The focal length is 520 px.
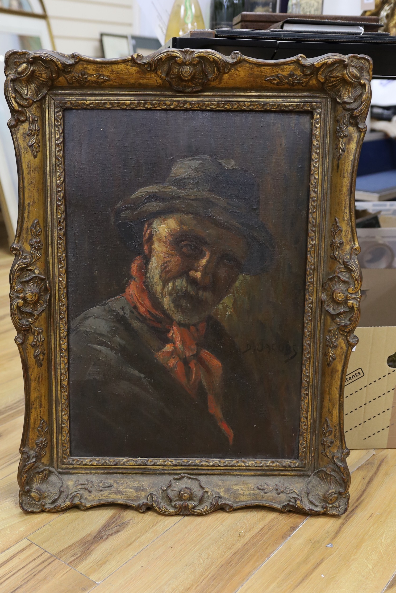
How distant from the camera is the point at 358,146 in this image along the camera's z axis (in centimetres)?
95

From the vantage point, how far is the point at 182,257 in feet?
3.29

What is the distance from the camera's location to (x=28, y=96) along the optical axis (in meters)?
0.92

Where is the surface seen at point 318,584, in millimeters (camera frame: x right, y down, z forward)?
(208, 497, 893)

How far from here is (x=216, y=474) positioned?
1068 mm

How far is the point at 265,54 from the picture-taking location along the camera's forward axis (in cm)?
109

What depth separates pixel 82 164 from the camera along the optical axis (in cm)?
97

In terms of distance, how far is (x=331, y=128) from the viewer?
0.96m

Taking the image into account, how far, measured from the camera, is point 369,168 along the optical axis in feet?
6.20

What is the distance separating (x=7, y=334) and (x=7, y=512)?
3.31 feet

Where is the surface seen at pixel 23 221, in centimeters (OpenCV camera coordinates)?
(-32, -14, 95)

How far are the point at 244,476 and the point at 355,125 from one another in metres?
0.71

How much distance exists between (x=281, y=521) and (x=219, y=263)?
0.53 meters

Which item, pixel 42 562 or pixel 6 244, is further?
pixel 6 244

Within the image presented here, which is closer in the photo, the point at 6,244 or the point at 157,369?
the point at 157,369

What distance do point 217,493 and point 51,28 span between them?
2.96 meters

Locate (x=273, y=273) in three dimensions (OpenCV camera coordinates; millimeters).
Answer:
(147, -44, 1008)

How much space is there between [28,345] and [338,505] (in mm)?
688

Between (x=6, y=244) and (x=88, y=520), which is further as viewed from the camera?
(x=6, y=244)

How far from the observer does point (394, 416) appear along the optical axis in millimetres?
1282

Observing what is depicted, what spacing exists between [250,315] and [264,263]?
4.2 inches
